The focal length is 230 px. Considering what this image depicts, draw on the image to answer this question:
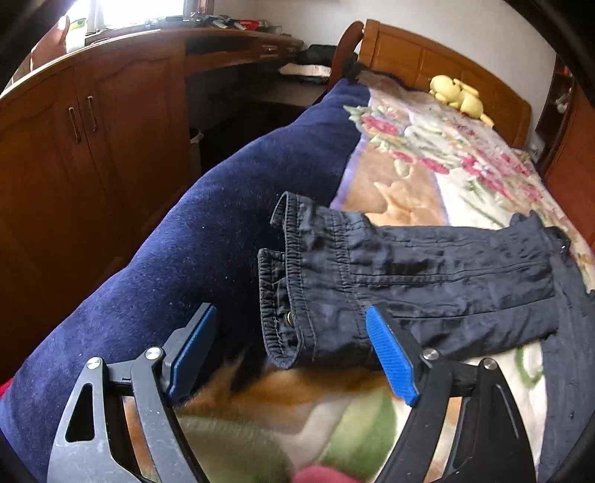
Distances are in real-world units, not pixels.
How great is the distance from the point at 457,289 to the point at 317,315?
13.9 centimetres

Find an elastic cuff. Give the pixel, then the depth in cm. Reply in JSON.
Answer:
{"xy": [282, 293], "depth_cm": 13.0}

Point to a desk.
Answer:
(93, 123)

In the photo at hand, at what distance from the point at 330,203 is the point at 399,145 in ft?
1.011

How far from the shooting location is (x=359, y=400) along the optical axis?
11.3 centimetres

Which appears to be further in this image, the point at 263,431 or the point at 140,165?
the point at 140,165

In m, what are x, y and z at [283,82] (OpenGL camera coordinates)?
(-0.037, 0.851, -0.937)

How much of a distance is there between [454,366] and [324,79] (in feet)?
3.929

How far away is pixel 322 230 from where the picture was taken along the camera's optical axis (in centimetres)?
16.6

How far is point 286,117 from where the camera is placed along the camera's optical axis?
0.772 m

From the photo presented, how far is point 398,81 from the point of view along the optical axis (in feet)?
3.347

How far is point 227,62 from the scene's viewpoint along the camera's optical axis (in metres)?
0.712

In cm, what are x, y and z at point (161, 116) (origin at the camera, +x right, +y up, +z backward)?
(-41.0, 42.6, -55.4)

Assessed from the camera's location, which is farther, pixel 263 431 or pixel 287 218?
pixel 287 218

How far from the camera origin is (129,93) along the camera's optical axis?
397 mm

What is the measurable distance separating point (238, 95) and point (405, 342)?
3.535 ft

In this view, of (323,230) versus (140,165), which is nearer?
(323,230)

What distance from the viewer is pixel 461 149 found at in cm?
50.2

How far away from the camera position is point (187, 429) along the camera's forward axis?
7.5 cm
